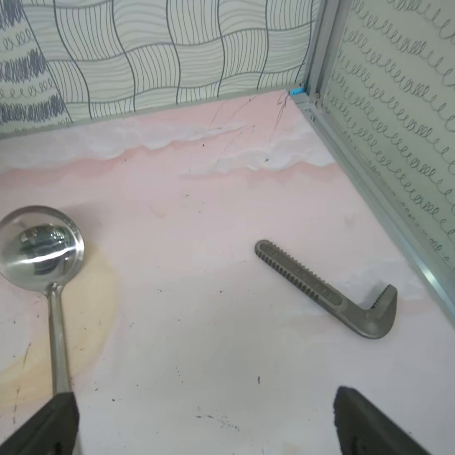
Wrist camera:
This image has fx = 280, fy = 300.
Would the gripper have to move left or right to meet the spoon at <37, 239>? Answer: left
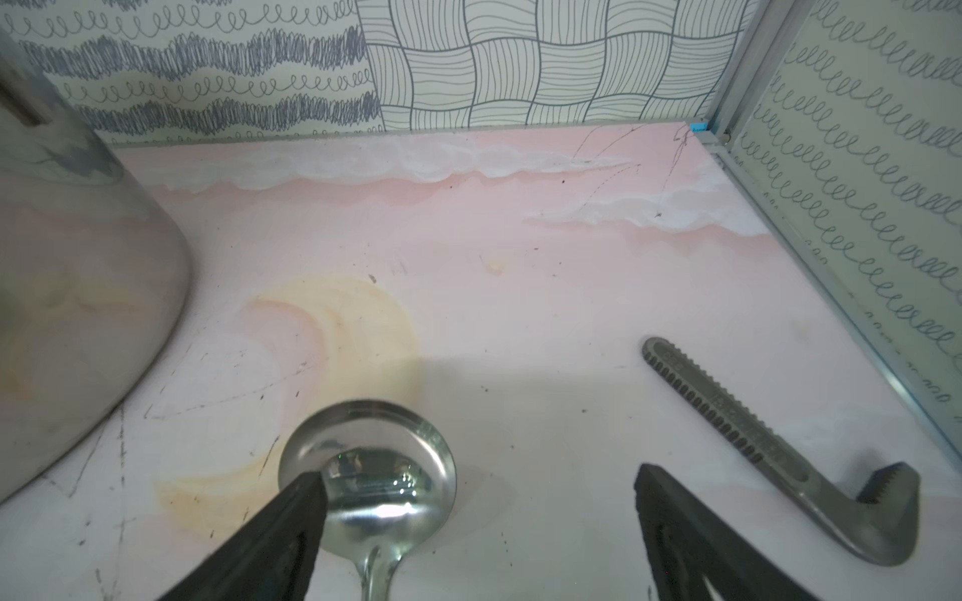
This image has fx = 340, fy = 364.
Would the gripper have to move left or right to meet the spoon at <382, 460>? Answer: left
